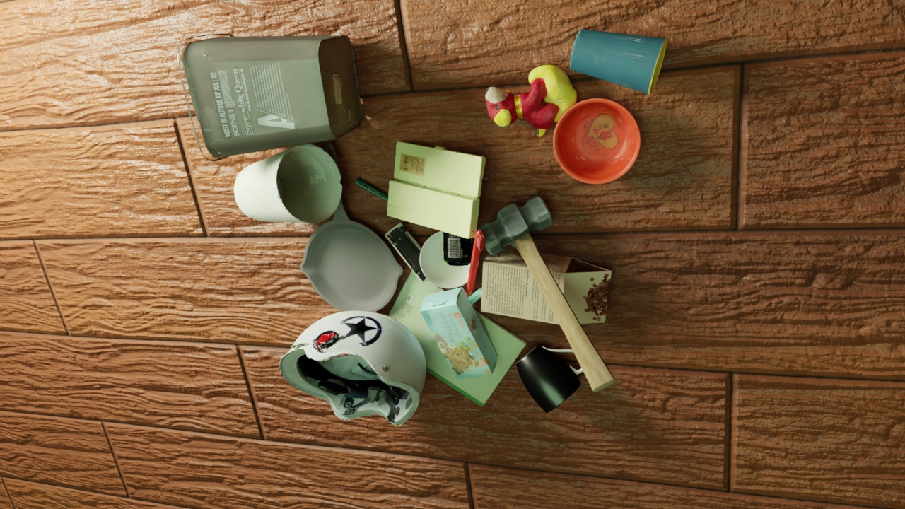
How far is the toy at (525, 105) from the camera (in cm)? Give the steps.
Edges: (489, 117), (571, 82)
True span ≈ 13.8 cm
Apparent span = √((571 − 489)² + (117 − 82)²) = 89 px
Focal length ≈ 650 px
Depth = focal length × true span ÷ apparent span = 650 × 13.8 ÷ 89 = 100.8 cm
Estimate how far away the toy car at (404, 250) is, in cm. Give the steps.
Edges: (386, 232), (426, 280)
True span ≈ 11.2 cm
Apparent span = √((426 − 386)² + (280 − 232)²) = 62 px
Depth = focal length × true span ÷ apparent span = 650 × 11.2 ÷ 62 = 117.4 cm
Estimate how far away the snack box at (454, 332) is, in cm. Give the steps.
Edges: (438, 292), (480, 376)
True span ≈ 17.0 cm
Apparent span = √((480 − 438)² + (376 − 292)²) = 94 px
Depth = focal length × true span ÷ apparent span = 650 × 17.0 ÷ 94 = 117.6 cm
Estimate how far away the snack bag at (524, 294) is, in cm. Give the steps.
Edges: (481, 276), (609, 297)
True span ≈ 21.9 cm
Apparent span = √((609 − 481)² + (297 − 276)²) = 130 px
Depth = focal length × true span ÷ apparent span = 650 × 21.9 ÷ 130 = 109.5 cm
